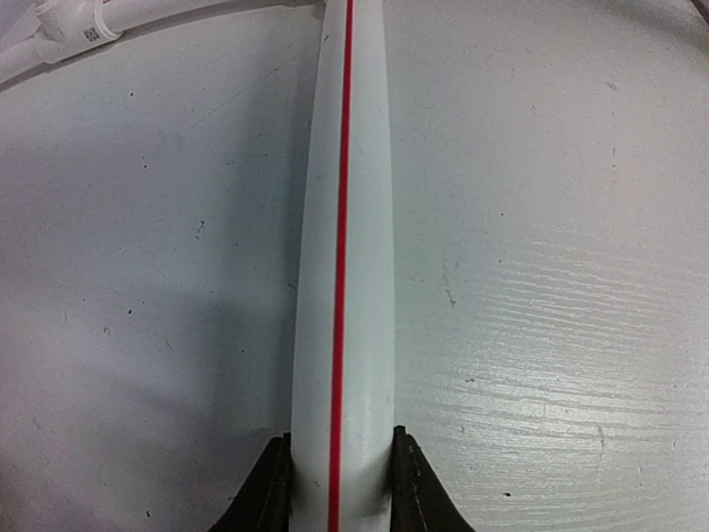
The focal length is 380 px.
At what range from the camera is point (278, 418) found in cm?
10.1

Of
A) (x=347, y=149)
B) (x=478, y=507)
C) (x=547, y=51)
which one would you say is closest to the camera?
(x=478, y=507)

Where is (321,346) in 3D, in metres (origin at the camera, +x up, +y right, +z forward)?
(-0.022, -0.006, 0.094)

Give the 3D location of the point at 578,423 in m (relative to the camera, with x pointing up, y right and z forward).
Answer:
(-0.049, 0.070, 0.090)

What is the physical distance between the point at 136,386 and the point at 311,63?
5.67 inches

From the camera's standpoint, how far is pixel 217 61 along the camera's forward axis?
158 millimetres

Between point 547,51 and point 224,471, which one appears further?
point 547,51

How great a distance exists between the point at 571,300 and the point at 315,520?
0.315 ft

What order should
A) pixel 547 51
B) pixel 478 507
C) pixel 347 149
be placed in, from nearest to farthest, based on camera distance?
1. pixel 478 507
2. pixel 347 149
3. pixel 547 51

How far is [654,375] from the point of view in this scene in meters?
0.091

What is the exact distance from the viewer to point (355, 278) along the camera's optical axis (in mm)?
100

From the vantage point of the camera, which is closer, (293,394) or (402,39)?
(293,394)

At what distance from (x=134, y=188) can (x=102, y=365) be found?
0.071 m

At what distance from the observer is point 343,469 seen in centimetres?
7.8

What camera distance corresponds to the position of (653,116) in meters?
0.125

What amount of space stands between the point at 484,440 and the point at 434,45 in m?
0.155

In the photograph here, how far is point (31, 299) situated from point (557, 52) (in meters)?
0.265

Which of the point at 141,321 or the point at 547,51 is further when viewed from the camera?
the point at 547,51

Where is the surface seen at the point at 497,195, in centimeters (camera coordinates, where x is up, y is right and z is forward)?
(2.1, 5.1, 11.8)

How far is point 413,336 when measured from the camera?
0.345 feet

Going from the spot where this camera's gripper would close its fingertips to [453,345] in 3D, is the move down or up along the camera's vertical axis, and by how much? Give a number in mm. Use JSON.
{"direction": "up", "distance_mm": 27}

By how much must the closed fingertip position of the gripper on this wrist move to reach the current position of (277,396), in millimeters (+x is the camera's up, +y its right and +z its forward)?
(12, -20, 9)

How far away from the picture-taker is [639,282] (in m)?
0.102

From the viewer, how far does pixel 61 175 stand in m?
0.147

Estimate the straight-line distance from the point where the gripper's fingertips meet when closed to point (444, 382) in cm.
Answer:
3.3

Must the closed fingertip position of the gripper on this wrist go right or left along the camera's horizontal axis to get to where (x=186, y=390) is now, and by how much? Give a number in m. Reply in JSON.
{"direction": "left", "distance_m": 0.050}

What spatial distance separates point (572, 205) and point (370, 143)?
7.3 cm
